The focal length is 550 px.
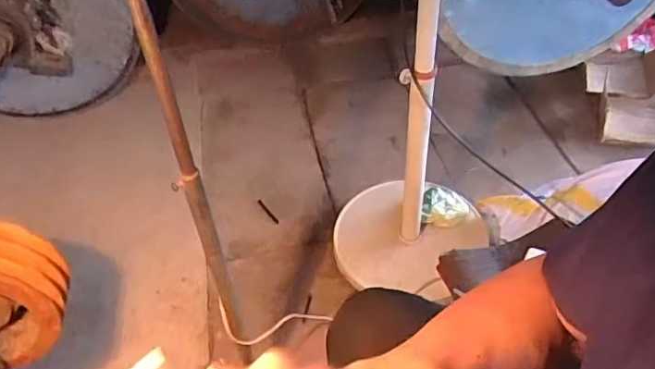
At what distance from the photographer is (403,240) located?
1139 millimetres

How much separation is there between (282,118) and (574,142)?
2.472 feet

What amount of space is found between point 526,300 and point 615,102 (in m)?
1.175

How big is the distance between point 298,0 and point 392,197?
54.7cm

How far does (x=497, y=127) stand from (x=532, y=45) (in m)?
0.215

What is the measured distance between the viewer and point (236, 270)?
4.130ft

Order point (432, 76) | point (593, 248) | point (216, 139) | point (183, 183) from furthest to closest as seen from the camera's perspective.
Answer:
1. point (216, 139)
2. point (432, 76)
3. point (183, 183)
4. point (593, 248)

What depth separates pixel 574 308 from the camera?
1.230ft

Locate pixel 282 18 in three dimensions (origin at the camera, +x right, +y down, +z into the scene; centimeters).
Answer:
(-12.0, -44.5, 145.8)

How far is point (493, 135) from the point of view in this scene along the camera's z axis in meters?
1.375

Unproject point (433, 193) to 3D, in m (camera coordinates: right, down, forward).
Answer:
(0.231, 0.020, 1.189)

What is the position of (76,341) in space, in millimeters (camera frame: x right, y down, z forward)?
(-474, 297, 1032)

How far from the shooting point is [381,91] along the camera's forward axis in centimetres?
154.2

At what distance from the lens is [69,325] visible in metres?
1.039

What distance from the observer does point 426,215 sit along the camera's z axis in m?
1.155

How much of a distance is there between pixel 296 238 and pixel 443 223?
0.350m

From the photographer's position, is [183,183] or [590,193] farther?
[590,193]

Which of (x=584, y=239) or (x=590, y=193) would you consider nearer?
(x=584, y=239)

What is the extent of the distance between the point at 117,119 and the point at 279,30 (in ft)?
1.680

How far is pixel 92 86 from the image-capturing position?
4.522 ft

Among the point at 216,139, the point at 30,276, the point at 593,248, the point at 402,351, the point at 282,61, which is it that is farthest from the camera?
the point at 282,61

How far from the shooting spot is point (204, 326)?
1.092 m

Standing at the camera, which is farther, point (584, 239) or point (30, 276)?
point (30, 276)
